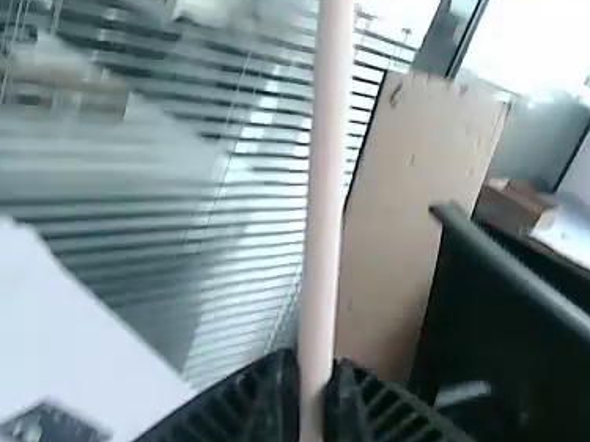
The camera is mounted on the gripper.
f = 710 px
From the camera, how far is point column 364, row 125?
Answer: Roughly 1.29 meters
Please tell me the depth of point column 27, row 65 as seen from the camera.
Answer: Roughly 0.84 meters
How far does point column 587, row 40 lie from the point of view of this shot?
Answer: Roughly 1.78 meters
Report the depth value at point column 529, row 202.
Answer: Roughly 1.67 meters
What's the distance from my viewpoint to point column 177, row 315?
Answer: Roughly 1.17 meters
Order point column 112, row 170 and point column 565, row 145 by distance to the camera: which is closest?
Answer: Point column 112, row 170
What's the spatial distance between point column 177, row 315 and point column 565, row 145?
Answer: Roughly 1.30 meters
